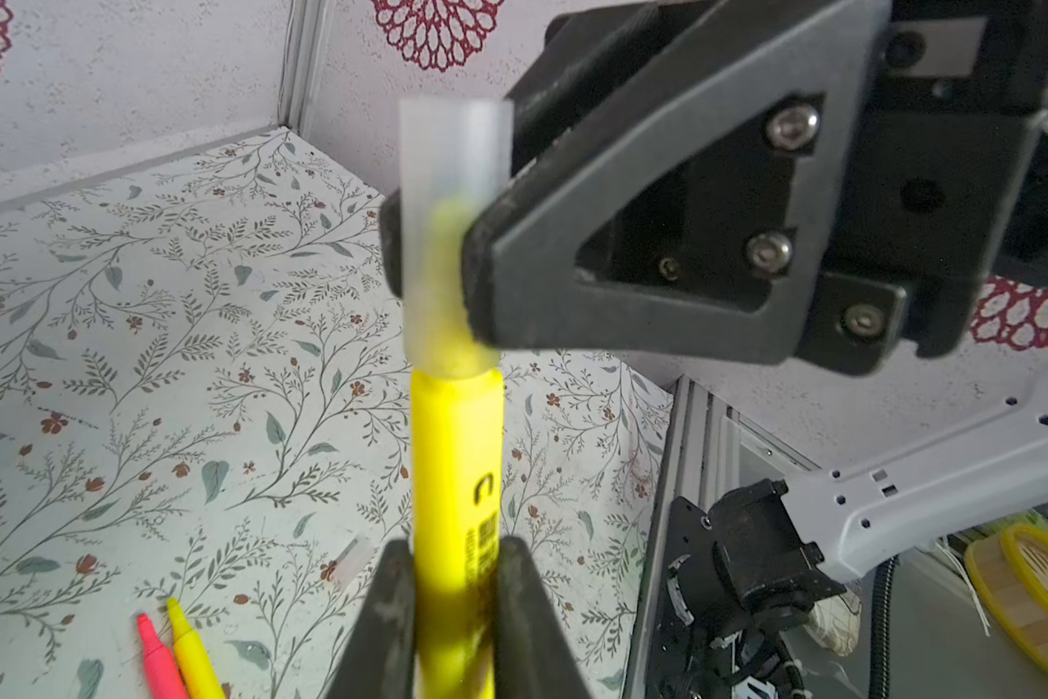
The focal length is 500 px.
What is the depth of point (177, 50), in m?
0.629
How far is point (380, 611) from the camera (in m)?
0.068
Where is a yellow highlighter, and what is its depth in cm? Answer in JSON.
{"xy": [455, 142], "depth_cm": 6.6}
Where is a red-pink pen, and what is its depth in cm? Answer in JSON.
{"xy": [163, 677], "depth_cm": 30.1}
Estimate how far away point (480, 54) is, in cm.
68.2
